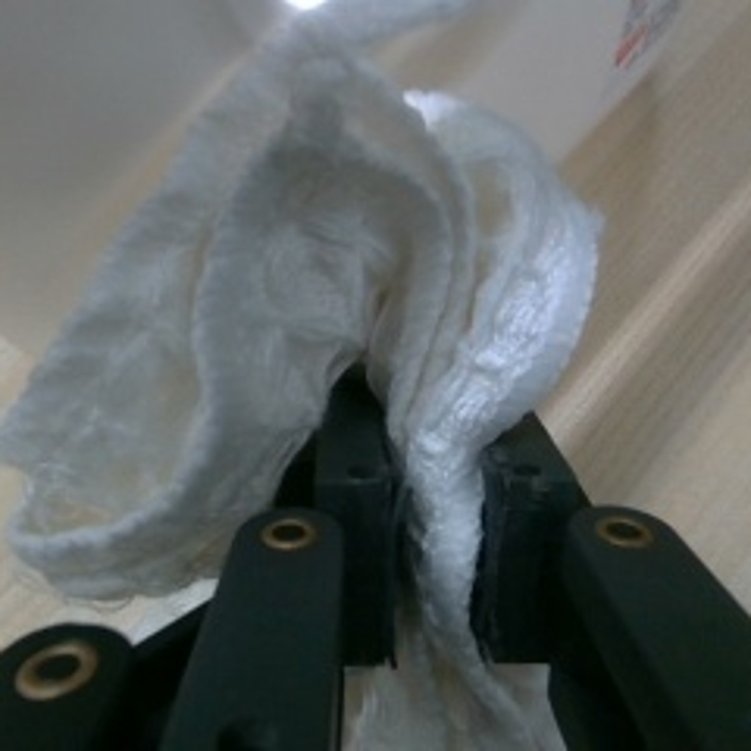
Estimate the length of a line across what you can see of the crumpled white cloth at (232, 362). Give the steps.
Actual size ≈ 6.7 cm
Endpoints: (48, 349), (548, 386)
Size in the image = sqrt((548 - 48)^2 + (386 - 349)^2) = 501 px
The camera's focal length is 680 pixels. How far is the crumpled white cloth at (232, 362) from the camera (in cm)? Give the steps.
Distance from the camera = focal length * actual size / size in the image = 680 * 6.7 / 501 = 9.1 cm
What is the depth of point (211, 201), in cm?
8.8
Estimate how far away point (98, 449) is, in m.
0.094
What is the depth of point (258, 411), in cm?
9.0
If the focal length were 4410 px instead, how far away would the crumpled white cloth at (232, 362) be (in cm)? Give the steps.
Distance from the camera = focal length * actual size / size in the image = 4410 * 6.7 / 501 = 59.0 cm
